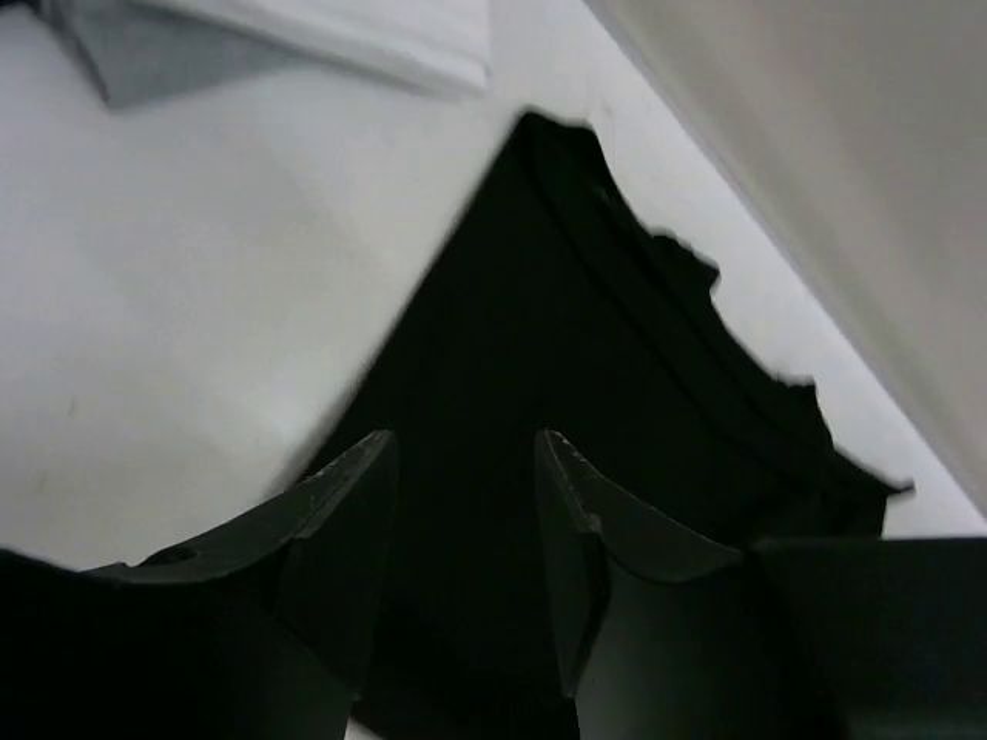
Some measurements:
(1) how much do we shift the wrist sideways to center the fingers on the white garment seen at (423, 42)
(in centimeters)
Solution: 2.0 centimeters to the left
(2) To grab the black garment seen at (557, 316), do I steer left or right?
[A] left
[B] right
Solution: B
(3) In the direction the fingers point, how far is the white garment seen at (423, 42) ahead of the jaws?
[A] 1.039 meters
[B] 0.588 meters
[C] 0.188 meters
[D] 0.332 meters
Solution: C
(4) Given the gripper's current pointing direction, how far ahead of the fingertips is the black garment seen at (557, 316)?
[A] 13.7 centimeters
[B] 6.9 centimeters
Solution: A
